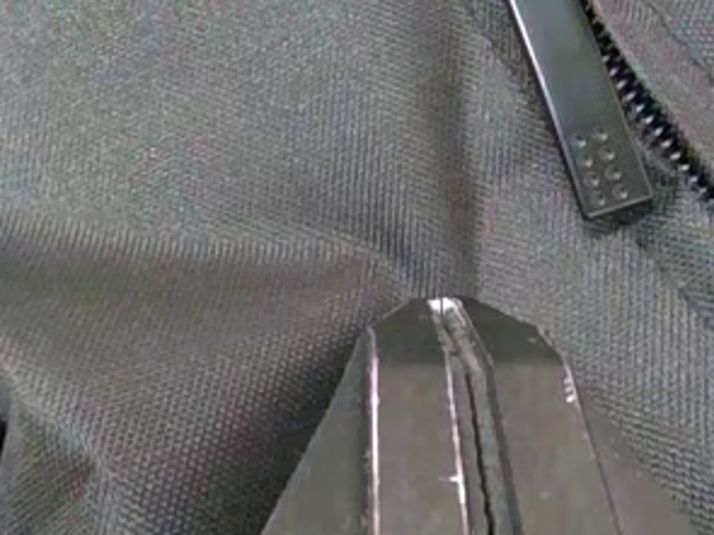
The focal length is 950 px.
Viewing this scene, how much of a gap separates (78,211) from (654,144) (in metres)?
0.062

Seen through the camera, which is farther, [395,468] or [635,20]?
[635,20]

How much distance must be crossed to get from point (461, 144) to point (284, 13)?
0.086ft

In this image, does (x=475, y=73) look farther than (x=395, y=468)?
Yes

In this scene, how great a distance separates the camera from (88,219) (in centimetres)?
10.4

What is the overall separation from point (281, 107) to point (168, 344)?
3.1 centimetres

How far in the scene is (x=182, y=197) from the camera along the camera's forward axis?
0.341ft

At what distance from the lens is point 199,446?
0.289 ft

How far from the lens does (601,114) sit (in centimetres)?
9.8

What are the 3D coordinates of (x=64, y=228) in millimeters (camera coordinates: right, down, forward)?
(-32, -4, 104)

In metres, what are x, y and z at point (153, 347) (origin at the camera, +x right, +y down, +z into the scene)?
(-0.020, 0.008, 0.094)

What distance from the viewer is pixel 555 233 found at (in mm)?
101

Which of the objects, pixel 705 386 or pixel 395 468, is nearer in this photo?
pixel 395 468

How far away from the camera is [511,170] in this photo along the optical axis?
104mm

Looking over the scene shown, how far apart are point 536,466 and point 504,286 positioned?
3.7 cm

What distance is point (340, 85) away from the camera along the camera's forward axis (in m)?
0.107

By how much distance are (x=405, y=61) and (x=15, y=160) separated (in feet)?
0.152

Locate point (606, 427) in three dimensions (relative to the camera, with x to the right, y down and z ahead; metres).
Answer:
(0.019, 0.012, 0.072)

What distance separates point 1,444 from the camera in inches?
3.84

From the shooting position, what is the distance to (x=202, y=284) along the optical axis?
0.098 metres

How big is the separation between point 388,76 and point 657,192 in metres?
0.032
